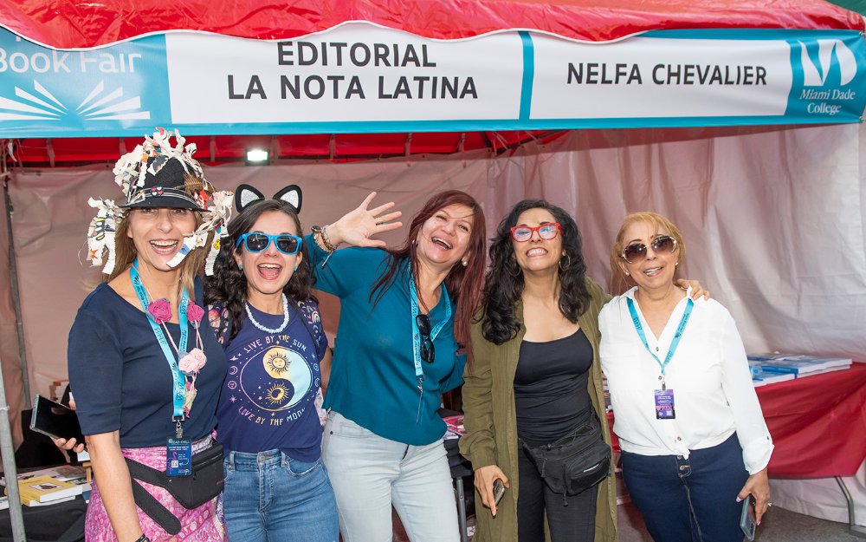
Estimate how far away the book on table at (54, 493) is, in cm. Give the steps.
Endpoints: (19, 494), (82, 486)
Physical size ≈ 29.5 cm
Apparent size = √((82 - 19)² + (494 - 486)²) = 64 px
Focal length ≈ 680 px
Depth = focal length × physical size / apparent size = 680 × 29.5 / 64 = 313.4 cm
